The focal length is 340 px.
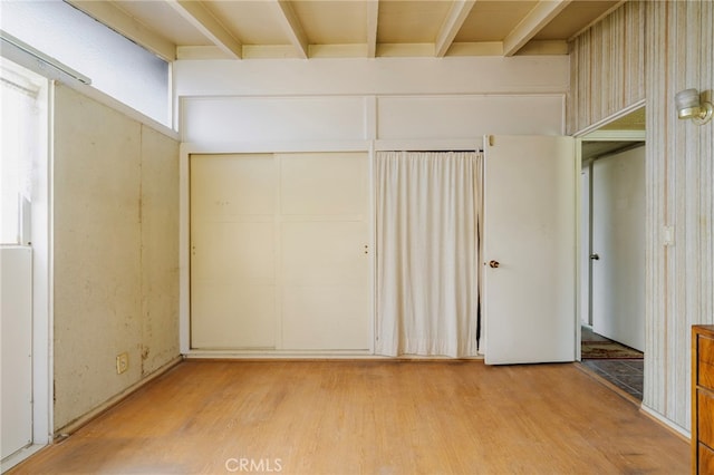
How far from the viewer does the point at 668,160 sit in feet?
6.86

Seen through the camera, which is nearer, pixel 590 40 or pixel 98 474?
pixel 98 474

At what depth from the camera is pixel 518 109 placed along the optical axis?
319cm

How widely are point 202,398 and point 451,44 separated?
354cm

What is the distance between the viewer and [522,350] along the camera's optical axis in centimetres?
302

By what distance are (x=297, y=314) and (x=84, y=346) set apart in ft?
5.20

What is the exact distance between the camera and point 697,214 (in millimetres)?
1922

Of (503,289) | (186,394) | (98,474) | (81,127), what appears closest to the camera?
(98,474)

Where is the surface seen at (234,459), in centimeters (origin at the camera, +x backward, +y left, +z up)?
(-179, 64, -117)

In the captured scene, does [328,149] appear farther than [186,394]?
Yes

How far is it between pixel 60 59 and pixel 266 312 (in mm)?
2372

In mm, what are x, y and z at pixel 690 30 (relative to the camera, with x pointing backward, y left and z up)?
(-1965, -1918, 1192)

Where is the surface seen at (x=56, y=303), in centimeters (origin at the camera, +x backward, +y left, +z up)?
(-197, 174, -38)

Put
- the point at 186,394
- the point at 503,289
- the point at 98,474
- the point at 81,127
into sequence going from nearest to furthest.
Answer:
the point at 98,474 → the point at 81,127 → the point at 186,394 → the point at 503,289

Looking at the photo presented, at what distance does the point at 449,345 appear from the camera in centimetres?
312

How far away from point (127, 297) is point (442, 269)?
8.42 ft

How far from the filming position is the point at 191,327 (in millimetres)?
3250

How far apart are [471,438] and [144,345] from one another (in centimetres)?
247

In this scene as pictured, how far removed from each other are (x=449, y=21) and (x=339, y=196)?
1.67 metres

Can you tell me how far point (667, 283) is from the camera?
2098mm

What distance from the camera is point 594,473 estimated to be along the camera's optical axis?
1.68 meters

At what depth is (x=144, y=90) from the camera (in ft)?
9.61
